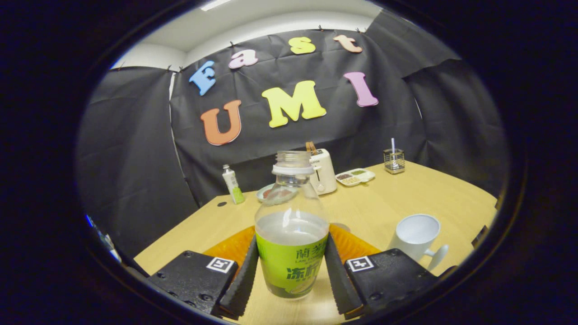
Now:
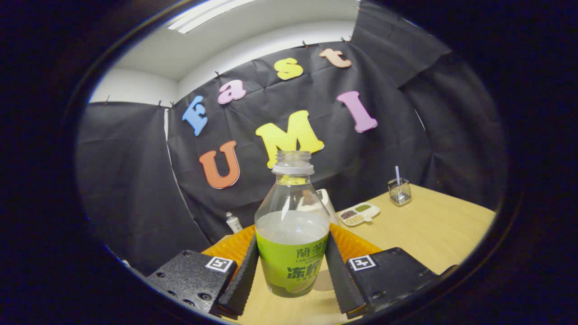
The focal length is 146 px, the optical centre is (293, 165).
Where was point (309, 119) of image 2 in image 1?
[315, 88]
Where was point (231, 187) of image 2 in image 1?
[230, 143]
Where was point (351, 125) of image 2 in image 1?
[353, 99]
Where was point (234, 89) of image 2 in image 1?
[246, 57]
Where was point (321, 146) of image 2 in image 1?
[323, 113]
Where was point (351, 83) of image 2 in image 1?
[359, 66]
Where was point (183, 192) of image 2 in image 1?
[178, 149]
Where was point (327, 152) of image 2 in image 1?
[328, 118]
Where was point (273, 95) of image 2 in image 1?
[283, 65]
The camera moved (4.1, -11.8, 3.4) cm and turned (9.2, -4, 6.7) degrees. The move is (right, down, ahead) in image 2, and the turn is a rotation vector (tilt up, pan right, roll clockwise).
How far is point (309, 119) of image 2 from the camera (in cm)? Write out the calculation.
In image 1: (315, 88)
Lens distortion: too large to triangulate
Depth by eye ≈ 77.1 cm
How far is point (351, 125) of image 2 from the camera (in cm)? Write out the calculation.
In image 1: (353, 99)
Lens distortion: too large to triangulate
Depth by eye ≈ 73.3 cm
